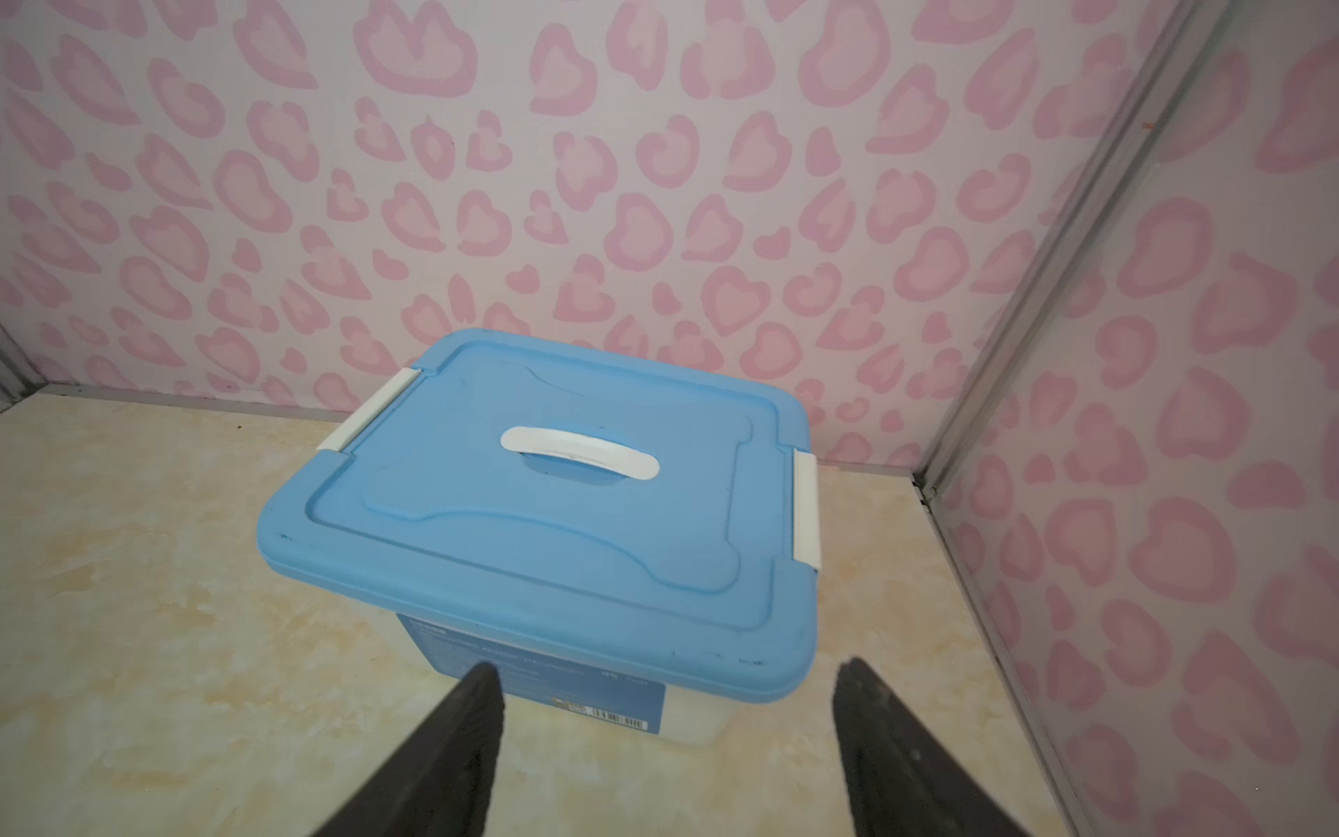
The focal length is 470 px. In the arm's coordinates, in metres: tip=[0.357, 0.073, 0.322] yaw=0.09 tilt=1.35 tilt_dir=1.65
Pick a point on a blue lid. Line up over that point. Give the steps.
Blue lid: at (639, 573)
Where the gripper would land: below the picture
Offset right in the picture ≈ -0.004 m
Offset up in the picture ≈ 0.113 m
Picture right, in the arm's axes = (cos(yaw), sin(yaw)) = (cos(0.09), sin(0.09)) = (0.996, 0.090)
Picture up, in the arm's axes = (-sin(yaw), cos(yaw)) = (-0.090, 0.996)
Move = offset right · picture right + offset up · picture up = -0.004 · (0.996, 0.090) + 0.113 · (-0.090, 0.996) = (-0.014, 0.112) m
New position = tip + move = (0.357, 0.073) + (-0.014, 0.112) = (0.343, 0.185) m
Distance to move = √((-0.014)² + 0.112²) = 0.113 m
Lined up already (within 0.02 m)? 0.113 ≥ 0.02, so no
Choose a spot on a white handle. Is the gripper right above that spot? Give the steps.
White handle: at (607, 455)
Where the gripper would land: below the picture
Offset right in the picture ≈ -0.029 m
Offset up in the picture ≈ 0.198 m
Picture right, in the arm's axes = (cos(yaw), sin(yaw)) = (cos(0.09), sin(0.09)) = (0.996, 0.090)
Picture up, in the arm's axes = (-sin(yaw), cos(yaw)) = (-0.090, 0.996)
Move = offset right · picture right + offset up · picture up = -0.029 · (0.996, 0.090) + 0.198 · (-0.090, 0.996) = (-0.047, 0.195) m
New position = tip + move = (0.357, 0.073) + (-0.047, 0.195) = (0.310, 0.268) m
Distance to move = √((-0.047)² + 0.195²) = 0.201 m
Lined up (within 0.02 m)? 0.201 ≥ 0.02, so no
